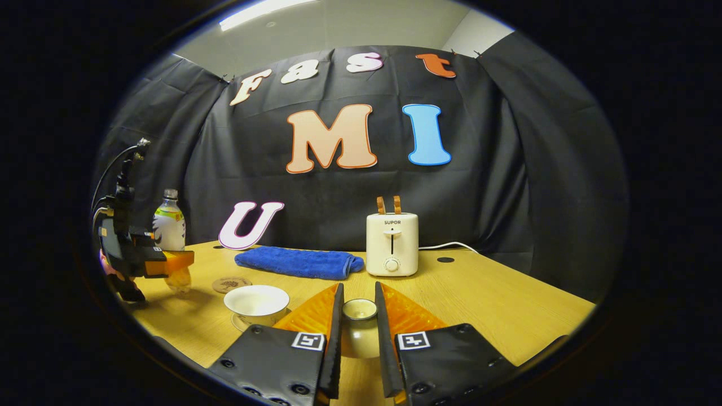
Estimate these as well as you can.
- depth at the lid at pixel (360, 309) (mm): 113
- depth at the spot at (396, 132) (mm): 659
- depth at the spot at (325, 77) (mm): 692
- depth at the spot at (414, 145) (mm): 645
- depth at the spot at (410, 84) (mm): 644
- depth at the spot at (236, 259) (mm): 431
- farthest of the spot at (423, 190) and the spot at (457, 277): spot at (423, 190)
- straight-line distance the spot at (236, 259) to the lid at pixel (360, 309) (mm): 505
